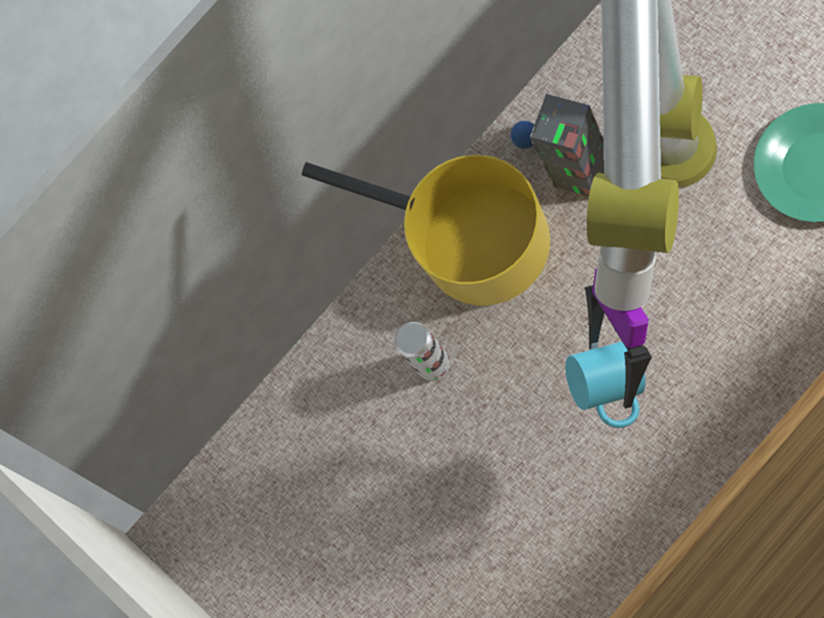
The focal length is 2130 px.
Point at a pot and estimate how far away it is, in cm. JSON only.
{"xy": [467, 226], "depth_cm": 322.8}
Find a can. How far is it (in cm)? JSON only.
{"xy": [421, 350], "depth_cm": 304.8}
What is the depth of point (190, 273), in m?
3.51
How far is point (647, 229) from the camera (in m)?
2.59
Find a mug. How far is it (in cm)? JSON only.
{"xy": [601, 381], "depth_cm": 282.4}
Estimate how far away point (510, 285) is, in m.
3.13
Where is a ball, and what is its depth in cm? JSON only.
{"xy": [522, 134], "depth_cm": 321.0}
